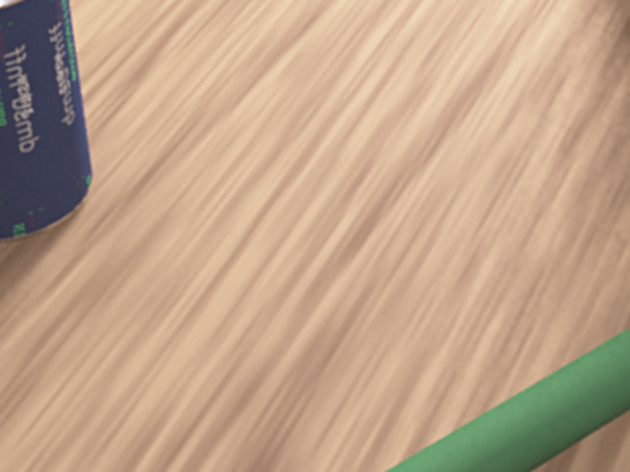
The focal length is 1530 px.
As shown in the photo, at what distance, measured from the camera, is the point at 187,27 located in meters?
0.719

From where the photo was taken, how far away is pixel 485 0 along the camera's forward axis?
2.420 ft

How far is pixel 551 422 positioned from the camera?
0.501 m

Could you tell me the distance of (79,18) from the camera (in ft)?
2.380

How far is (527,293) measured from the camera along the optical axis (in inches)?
22.89

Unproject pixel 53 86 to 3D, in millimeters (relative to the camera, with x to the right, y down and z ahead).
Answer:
(-96, -55, 572)

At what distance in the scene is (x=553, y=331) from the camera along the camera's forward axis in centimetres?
56.5

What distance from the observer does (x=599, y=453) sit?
0.520 m

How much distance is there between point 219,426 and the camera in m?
0.531

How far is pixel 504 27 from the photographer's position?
72.0 cm
